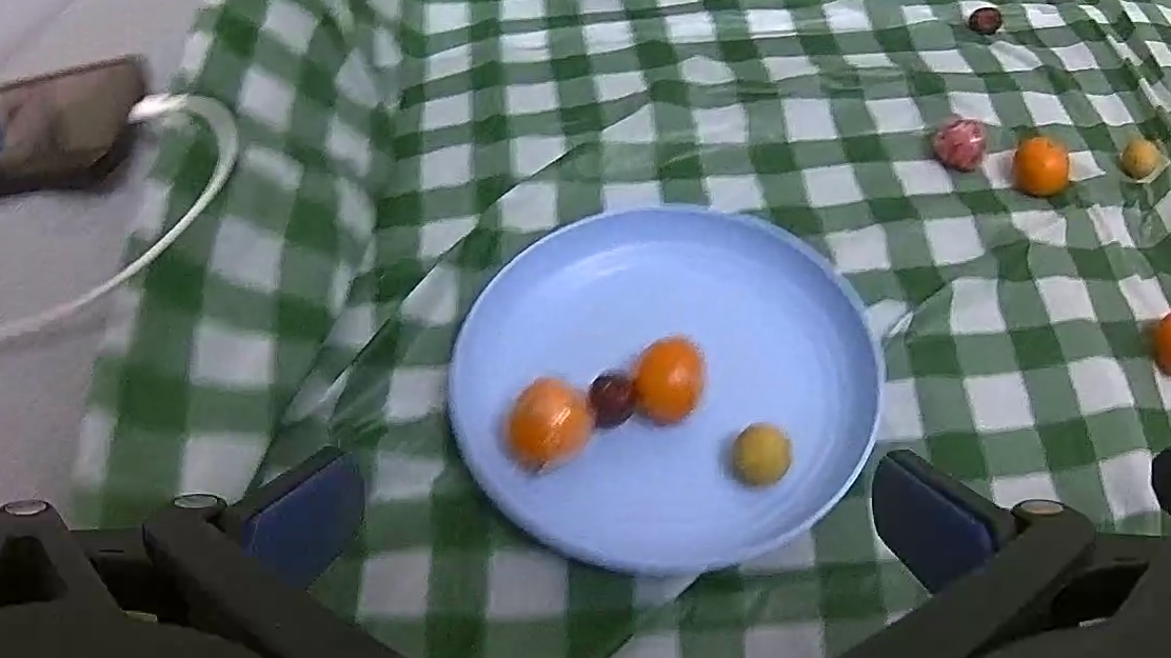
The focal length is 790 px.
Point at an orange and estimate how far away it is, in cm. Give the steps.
Position in the image: (673, 369)
Opposite edges: (664, 338), (675, 422)
Apparent size = sqrt((675 - 664)^2 + (422 - 338)^2) = 85 px
Real size ≈ 3.8 cm
Depth = focal length * real size / apparent size = 790 * 3.8 / 85 = 35.3 cm
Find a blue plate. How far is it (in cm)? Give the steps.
Position in the image: (649, 501)
Opposite edges: (449, 390), (880, 390)
Apparent size = 880 - 449 = 431 px
Real size ≈ 20.0 cm
Depth = focal length * real size / apparent size = 790 * 20.0 / 431 = 36.7 cm
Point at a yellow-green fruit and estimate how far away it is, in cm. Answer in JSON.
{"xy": [760, 454], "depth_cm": 33.1}
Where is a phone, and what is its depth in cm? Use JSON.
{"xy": [58, 131], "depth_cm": 27.4}
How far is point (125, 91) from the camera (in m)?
0.291
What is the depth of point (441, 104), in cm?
52.7
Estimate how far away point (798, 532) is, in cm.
30.3
